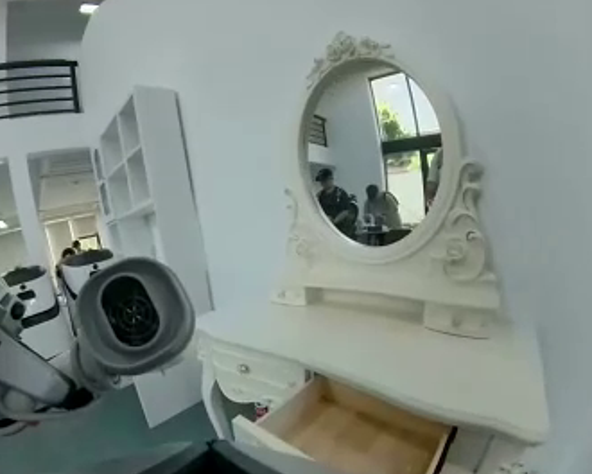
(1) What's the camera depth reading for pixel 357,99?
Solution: 91.8 cm
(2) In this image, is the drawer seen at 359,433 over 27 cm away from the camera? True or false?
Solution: True
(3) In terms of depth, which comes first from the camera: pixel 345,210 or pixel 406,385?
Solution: Pixel 406,385
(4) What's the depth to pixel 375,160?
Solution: 92.6 cm
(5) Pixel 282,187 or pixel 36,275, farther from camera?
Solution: Pixel 36,275
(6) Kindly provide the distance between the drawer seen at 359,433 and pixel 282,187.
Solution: 91.2 cm
